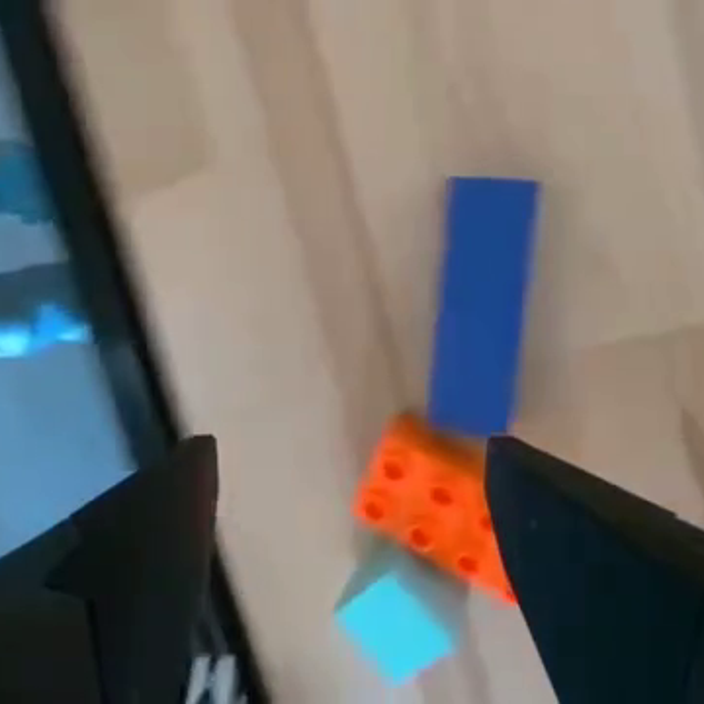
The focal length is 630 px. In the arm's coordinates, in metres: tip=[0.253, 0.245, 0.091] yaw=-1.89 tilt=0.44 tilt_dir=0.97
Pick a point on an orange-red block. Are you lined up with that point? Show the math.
Orange-red block: pixel (440, 497)
Going straight down, the gripper lands at: (456, 350)
Offset right in the picture ≈ 0.001 m
Offset up in the picture ≈ -0.041 m
Picture right, in the arm's axes = (cos(yaw), sin(yaw)) = (cos(-1.89), sin(-1.89)) = (-0.314, -0.949)
Picture up, in the arm's axes = (-sin(yaw), cos(yaw)) = (0.949, -0.314)
Move = offset right * picture right + offset up * picture up = 0.001 * (-0.314, -0.949) + (-0.041) * (0.949, -0.314) = (-0.039, 0.012) m
Goal = tip + move = (0.253, 0.245) + (-0.039, 0.012) = (0.214, 0.257) m
Distance to move = sqrt((-0.039)^2 + 0.012^2) = 0.041 m
Lined up (within 0.02 m)? 0.041 >= 0.02, so no
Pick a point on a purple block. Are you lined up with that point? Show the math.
Purple block: pixel (484, 302)
Going straight down, the gripper lands at: (456, 350)
Offset right in the picture ≈ 0.007 m
Offset up in the picture ≈ 0.015 m
Picture right, in the arm's axes = (cos(yaw), sin(yaw)) = (cos(-1.89), sin(-1.89)) = (-0.314, -0.949)
Picture up, in the arm's axes = (-sin(yaw), cos(yaw)) = (0.949, -0.314)
Move = offset right * picture right + offset up * picture up = 0.007 * (-0.314, -0.949) + 0.015 * (0.949, -0.314) = (0.012, -0.011) m
Goal = tip + move = (0.253, 0.245) + (0.012, -0.011) = (0.265, 0.234) m
Distance to move = sqrt(0.012^2 + (-0.011)^2) = 0.016 m
Lined up (within 0.02 m)? 0.016 < 0.02, so yes
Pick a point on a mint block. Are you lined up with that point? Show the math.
Mint block: pixel (386, 624)
Going straight down, the gripper lands at: (456, 350)
Offset right in the picture ≈ -0.011 m
Offset up in the picture ≈ -0.082 m
Picture right, in the arm's axes = (cos(yaw), sin(yaw)) = (cos(-1.89), sin(-1.89)) = (-0.314, -0.949)
Picture up, in the arm's axes = (-sin(yaw), cos(yaw)) = (0.949, -0.314)
Move = offset right * picture right + offset up * picture up = -0.011 * (-0.314, -0.949) + (-0.082) * (0.949, -0.314) = (-0.074, 0.036) m
Goal = tip + move = (0.253, 0.245) + (-0.074, 0.036) = (0.179, 0.281) m
Distance to move = sqrt((-0.074)^2 + 0.036^2) = 0.082 m
Lined up (within 0.02 m)? 0.082 >= 0.02, so no
